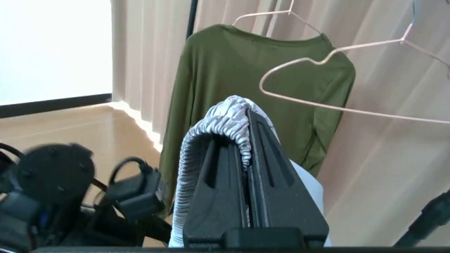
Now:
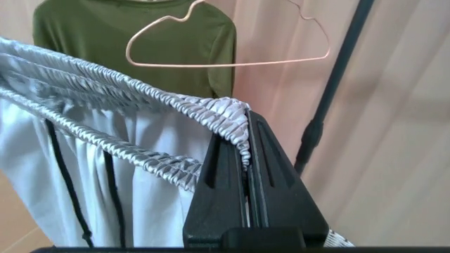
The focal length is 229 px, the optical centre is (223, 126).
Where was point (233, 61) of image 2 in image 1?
[344, 104]
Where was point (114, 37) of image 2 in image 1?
[243, 66]
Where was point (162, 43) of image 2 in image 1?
[279, 77]
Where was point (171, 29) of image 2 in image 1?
[291, 66]
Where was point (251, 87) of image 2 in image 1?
[351, 132]
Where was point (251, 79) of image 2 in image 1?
[354, 126]
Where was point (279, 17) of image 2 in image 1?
[405, 70]
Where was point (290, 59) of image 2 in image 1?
[406, 114]
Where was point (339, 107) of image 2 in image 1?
out of view
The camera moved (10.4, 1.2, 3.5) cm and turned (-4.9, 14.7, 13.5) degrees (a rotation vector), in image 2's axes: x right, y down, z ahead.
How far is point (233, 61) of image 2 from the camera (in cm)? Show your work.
In image 1: (344, 104)
Lens distortion: small
With the camera's turn undone = (344, 104) rotated by (4.9, -14.7, -13.5) degrees = (268, 68)
Shift in x = 268 − 233 = 35 px
Pixels from centre = 268 − 223 = 45 px
Depth = (focal length × move right − pixels from centre × move ahead) / shift = (229 × 10.4 − 45 × 3.5) / 35 = (2381.6 − 157.5) / 35 = 2224.1 / 35 = 63.5 cm
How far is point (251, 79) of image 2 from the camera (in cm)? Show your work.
In image 1: (354, 126)
Lens distortion: small
With the camera's turn undone = (354, 126) rotated by (4.9, -14.7, -13.5) degrees = (281, 86)
Shift in x = 281 − 251 = 30 px
Pixels from centre = 281 − 223 = 58 px
Depth = (focal length × move right − pixels from centre × move ahead) / shift = (229 × 10.4 − 58 × 3.5) / 30 = (2381.6 − 203) / 30 = 2178.6 / 30 = 72.6 cm
